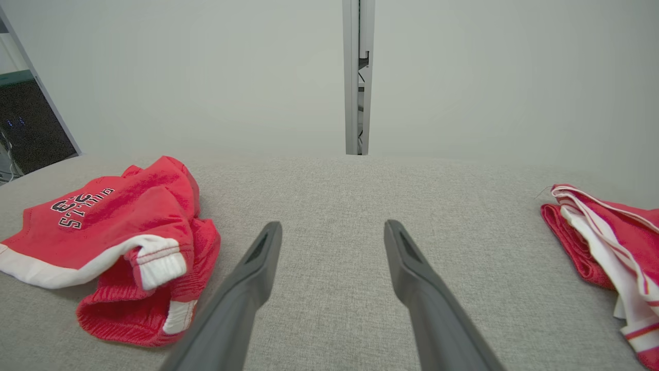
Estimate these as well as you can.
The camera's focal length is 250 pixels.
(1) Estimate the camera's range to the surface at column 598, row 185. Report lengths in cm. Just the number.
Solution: 33.6
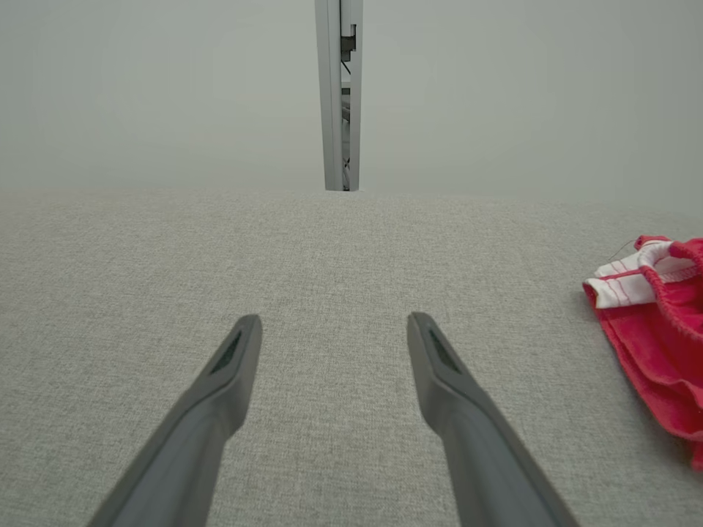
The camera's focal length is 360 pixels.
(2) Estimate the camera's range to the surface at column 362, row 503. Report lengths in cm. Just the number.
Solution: 13.7
